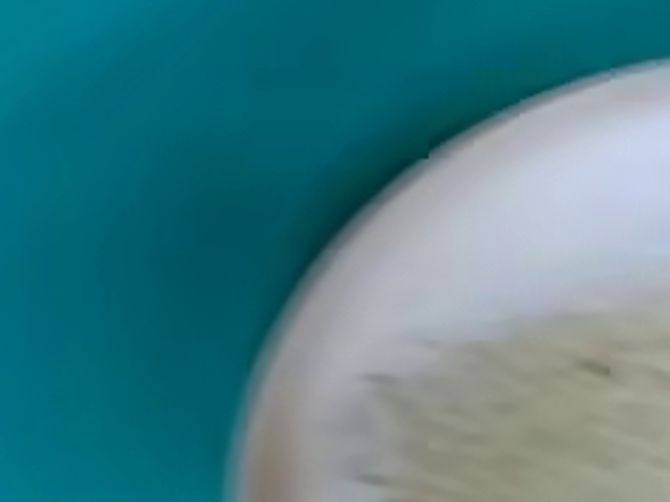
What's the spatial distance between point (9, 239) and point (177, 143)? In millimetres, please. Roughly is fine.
about 44 millimeters

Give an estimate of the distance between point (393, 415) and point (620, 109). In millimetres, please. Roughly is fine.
about 79 millimeters

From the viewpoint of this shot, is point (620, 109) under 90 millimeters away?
nope

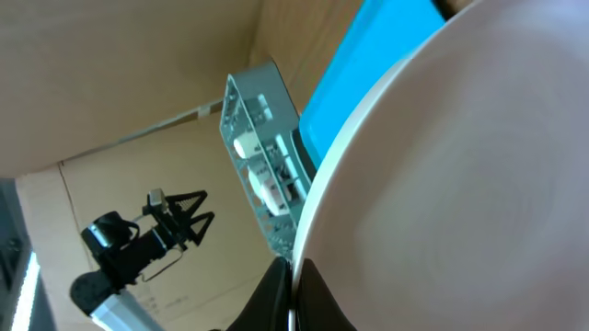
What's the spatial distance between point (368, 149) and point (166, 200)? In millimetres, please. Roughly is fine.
about 567 millimeters

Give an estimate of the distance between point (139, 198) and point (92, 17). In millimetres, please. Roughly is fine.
about 748 millimeters

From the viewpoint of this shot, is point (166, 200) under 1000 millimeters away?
yep

